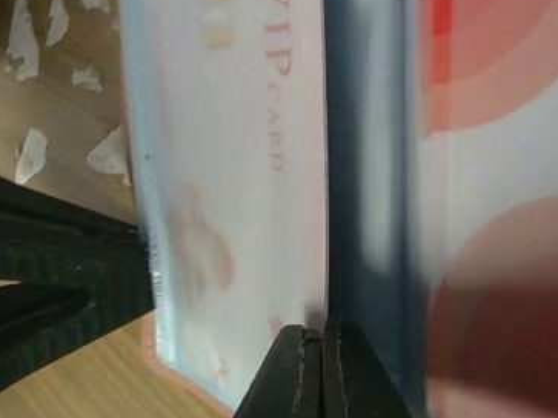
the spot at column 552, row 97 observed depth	6.7 cm
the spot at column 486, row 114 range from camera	7.4 cm
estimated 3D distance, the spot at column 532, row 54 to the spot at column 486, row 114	1.0 cm
